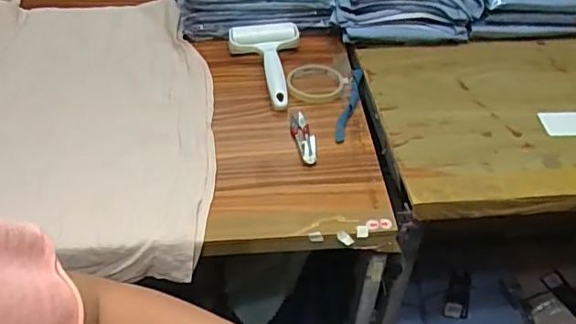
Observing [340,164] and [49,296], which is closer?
[49,296]

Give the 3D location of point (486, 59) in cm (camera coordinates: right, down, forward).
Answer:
(33.0, -17.1, 87.8)

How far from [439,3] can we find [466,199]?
0.391 metres

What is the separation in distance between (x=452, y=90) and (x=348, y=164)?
230mm

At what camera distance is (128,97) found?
2.701ft

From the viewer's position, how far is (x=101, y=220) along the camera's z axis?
0.628m

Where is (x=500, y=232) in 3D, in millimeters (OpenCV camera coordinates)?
(486, 160, 1208)

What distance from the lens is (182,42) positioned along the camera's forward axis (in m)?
0.891

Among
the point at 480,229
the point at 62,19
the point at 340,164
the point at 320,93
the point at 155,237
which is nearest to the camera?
the point at 155,237

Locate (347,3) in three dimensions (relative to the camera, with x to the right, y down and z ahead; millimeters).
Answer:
(98, -259, 863)

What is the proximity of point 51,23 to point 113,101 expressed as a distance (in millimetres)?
259

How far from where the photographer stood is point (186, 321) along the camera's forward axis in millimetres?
340

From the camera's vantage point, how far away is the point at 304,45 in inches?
35.60

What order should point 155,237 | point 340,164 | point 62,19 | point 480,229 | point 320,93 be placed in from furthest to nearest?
point 480,229
point 62,19
point 320,93
point 340,164
point 155,237

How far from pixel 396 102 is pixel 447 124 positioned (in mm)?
81

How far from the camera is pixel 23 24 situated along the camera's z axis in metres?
0.929

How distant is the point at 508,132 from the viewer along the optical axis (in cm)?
73.1

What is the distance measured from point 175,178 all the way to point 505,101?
0.497 metres

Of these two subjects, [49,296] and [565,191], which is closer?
[49,296]

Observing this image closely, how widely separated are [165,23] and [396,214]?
535mm

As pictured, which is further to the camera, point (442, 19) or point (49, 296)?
point (442, 19)

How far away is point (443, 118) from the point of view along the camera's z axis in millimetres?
756

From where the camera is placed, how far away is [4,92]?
83.4cm
